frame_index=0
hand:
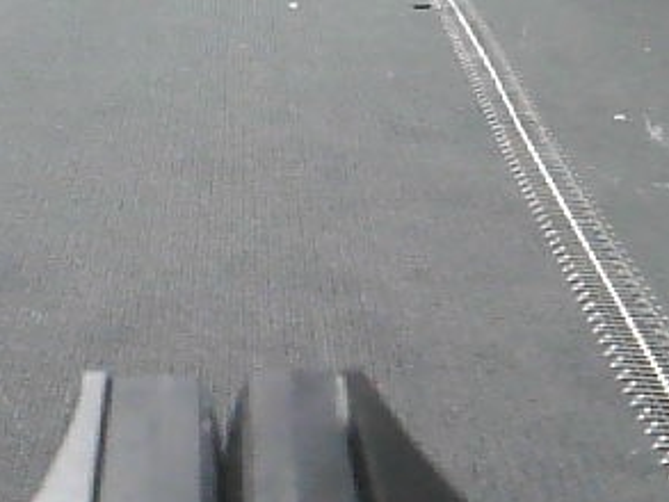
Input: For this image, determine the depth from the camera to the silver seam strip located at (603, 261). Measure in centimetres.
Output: 46.2 centimetres
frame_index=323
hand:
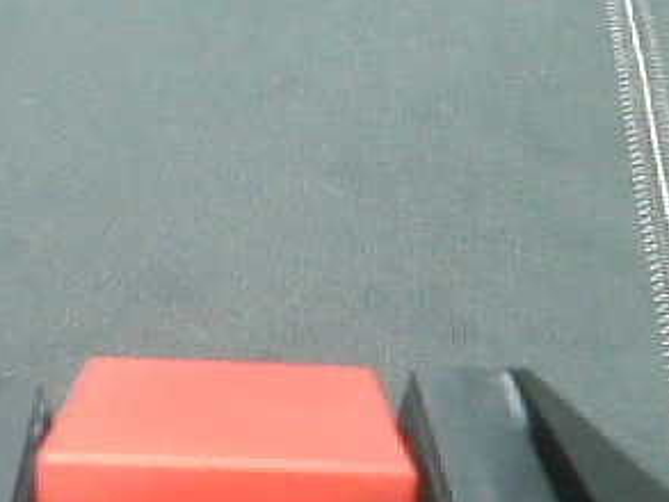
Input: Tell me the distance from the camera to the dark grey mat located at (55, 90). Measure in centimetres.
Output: 61.5 centimetres
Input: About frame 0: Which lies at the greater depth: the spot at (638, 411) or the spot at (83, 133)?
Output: The spot at (83, 133)
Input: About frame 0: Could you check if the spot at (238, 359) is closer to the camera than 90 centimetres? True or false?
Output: True
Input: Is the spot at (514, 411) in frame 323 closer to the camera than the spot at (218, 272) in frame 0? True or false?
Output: True
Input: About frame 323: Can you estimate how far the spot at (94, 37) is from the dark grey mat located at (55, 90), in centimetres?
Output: 6.1 centimetres
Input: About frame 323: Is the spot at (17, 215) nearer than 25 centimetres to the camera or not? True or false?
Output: False
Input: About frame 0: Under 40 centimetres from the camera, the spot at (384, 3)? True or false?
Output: False
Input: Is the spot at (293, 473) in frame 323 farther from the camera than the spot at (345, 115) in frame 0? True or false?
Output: False
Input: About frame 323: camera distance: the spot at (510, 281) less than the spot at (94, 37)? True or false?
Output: True
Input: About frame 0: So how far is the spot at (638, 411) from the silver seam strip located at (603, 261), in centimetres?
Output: 9.9 centimetres
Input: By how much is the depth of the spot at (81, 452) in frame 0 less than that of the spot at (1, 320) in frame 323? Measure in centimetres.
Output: 37.9 centimetres
